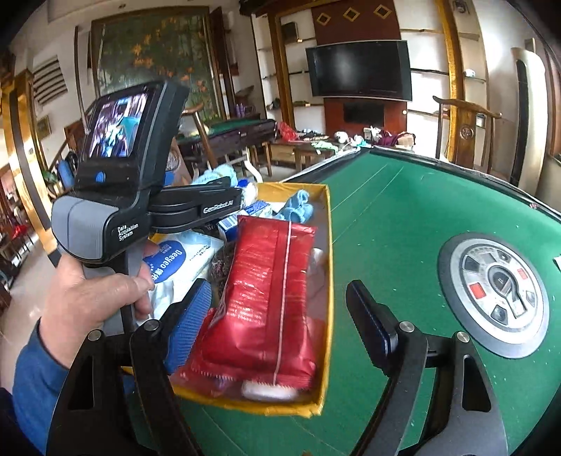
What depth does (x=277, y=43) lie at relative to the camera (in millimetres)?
2145

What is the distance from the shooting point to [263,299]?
15.4 centimetres

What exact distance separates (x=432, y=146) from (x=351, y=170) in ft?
6.88

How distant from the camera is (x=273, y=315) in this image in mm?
145

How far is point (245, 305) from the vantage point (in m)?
0.15

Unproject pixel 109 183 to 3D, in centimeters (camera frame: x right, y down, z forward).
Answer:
(-9.8, -2.6, 9.6)

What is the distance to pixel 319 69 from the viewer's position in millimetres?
2042

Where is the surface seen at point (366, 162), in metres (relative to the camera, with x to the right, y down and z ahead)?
(0.247, -0.184, 0.547)

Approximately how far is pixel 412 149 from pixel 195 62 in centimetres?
313.7

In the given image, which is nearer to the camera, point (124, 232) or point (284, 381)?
point (124, 232)

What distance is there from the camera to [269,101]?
2.84 metres

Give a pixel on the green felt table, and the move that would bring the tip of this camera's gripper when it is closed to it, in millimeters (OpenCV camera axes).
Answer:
(403,218), offset (207, -54, 187)

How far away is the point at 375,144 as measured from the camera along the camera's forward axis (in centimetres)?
207.0

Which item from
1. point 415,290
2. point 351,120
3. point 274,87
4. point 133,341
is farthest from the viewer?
point 274,87

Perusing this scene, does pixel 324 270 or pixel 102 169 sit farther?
pixel 324 270

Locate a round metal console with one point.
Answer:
(494, 294)

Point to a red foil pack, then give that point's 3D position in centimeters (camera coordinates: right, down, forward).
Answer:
(270, 291), at (-0.6, 4.7, 16.0)

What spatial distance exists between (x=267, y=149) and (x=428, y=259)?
2548mm

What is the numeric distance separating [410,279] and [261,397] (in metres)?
0.20

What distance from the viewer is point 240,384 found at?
12.3 cm
